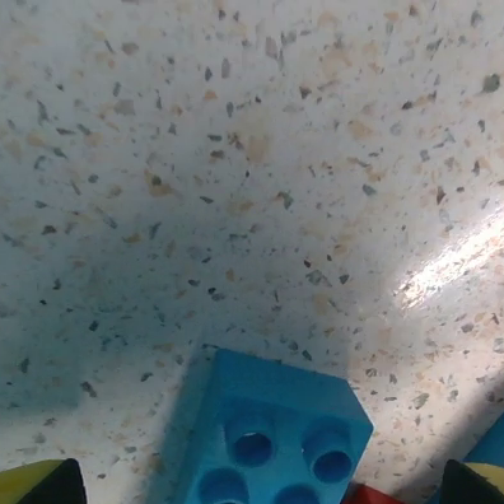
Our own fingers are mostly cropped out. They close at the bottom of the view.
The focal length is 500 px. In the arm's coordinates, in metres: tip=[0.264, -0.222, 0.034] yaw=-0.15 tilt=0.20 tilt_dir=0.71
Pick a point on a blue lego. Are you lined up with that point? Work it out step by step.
Blue lego: at (283, 432)
Going straight down, the gripper lands at: (259, 472)
Gap right in the picture ≈ 0.004 m
Gap up in the picture ≈ 0.009 m
Picture right, in the arm's axes = (cos(yaw), sin(yaw)) = (cos(-0.15), sin(-0.15)) = (0.989, -0.149)
Picture up, in the arm's axes = (-sin(yaw), cos(yaw)) = (0.149, 0.989)
Move = gap right * picture right + gap up * picture up = 0.004 * (0.989, -0.149) + 0.009 * (0.149, 0.989) = (0.005, 0.008) m
Goal = tip + move = (0.264, -0.222) + (0.005, 0.008) = (0.269, -0.214) m
Distance to move = sqrt(0.005^2 + 0.008^2) = 0.009 m
Lined up (within 0.02 m)? 0.009 < 0.02, so yes
